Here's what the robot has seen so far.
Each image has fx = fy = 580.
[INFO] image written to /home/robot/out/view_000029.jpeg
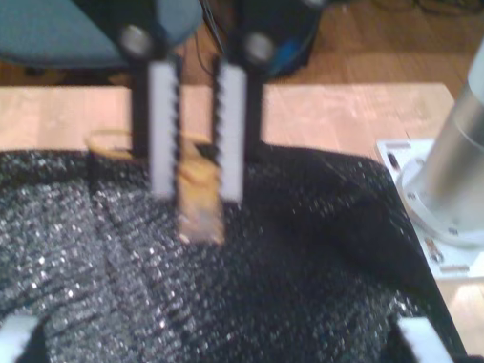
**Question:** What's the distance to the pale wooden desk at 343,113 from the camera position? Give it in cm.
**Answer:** 67.9 cm

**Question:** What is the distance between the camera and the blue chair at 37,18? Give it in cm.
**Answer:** 110.5 cm

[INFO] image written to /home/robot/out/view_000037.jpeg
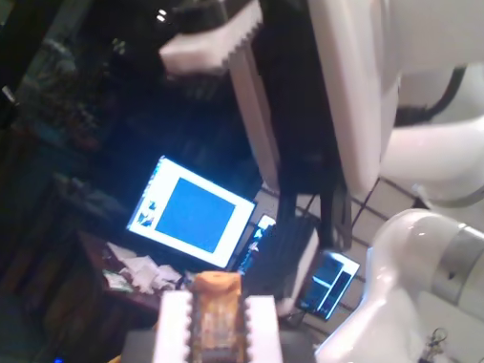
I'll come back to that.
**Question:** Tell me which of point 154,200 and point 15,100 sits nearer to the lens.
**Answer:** point 154,200

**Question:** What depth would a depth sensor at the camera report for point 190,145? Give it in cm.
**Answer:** 286.8 cm

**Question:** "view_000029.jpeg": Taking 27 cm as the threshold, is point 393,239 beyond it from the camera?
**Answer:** yep

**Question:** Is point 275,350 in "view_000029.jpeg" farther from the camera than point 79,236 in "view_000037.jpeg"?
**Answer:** nope

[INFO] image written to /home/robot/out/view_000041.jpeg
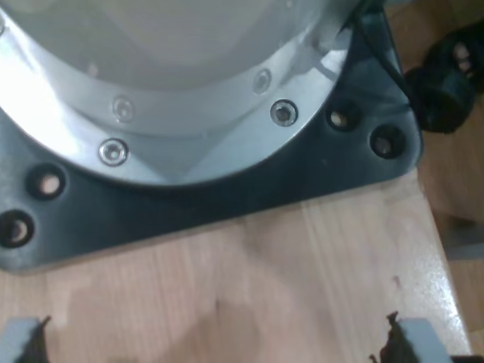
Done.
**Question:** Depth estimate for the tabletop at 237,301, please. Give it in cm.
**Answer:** 18.9 cm

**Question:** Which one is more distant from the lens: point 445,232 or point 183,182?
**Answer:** point 445,232

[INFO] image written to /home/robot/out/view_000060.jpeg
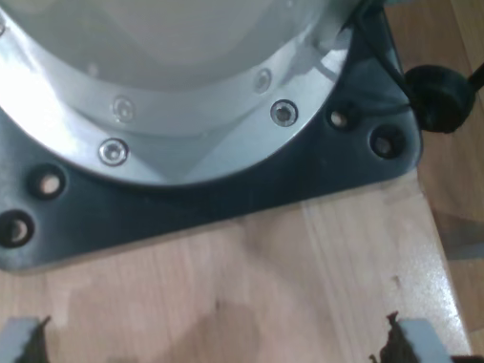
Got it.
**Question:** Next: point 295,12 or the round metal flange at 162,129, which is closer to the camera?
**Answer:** point 295,12

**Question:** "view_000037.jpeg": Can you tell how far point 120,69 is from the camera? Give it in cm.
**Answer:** 290.6 cm

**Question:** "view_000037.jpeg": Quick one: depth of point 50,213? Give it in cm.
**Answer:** 224.4 cm

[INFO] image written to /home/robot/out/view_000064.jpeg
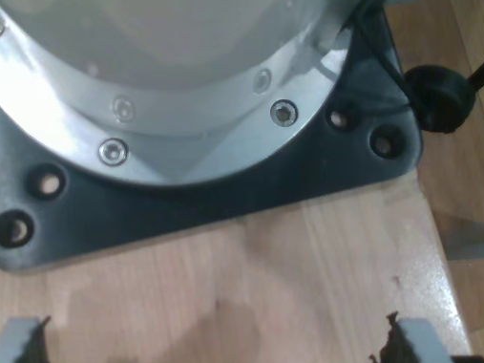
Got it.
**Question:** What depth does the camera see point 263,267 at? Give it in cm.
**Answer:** 19.1 cm

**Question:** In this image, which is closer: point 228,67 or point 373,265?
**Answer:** point 228,67

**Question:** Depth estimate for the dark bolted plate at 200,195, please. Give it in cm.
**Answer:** 18.8 cm

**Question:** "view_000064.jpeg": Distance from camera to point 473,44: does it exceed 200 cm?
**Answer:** nope

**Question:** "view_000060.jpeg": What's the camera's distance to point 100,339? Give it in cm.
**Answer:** 18.1 cm

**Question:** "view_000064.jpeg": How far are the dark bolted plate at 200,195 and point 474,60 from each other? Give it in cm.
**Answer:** 100.3 cm

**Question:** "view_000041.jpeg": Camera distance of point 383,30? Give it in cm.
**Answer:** 20.6 cm

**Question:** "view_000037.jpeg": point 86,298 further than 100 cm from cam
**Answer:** yep

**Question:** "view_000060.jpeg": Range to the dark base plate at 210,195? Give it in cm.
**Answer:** 18.9 cm

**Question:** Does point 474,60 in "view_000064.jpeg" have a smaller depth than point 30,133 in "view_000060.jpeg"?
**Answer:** nope

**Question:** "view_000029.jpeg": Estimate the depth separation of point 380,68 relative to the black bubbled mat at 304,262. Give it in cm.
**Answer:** 158.8 cm

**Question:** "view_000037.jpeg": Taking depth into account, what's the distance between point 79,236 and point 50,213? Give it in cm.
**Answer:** 36.6 cm

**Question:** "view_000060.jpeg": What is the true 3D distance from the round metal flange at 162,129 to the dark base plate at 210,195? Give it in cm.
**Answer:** 2.8 cm

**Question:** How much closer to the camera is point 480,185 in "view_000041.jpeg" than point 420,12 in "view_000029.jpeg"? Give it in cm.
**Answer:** 124.9 cm

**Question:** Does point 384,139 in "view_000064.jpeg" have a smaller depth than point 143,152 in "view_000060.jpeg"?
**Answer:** nope

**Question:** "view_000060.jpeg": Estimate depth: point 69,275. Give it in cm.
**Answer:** 18.3 cm

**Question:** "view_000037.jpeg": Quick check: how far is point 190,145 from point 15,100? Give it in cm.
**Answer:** 85.5 cm

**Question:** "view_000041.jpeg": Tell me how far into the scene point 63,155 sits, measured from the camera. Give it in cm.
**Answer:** 17.3 cm

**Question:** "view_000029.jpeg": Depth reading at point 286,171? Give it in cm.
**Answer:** 50.4 cm

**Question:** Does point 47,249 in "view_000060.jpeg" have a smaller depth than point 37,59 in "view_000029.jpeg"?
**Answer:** yep

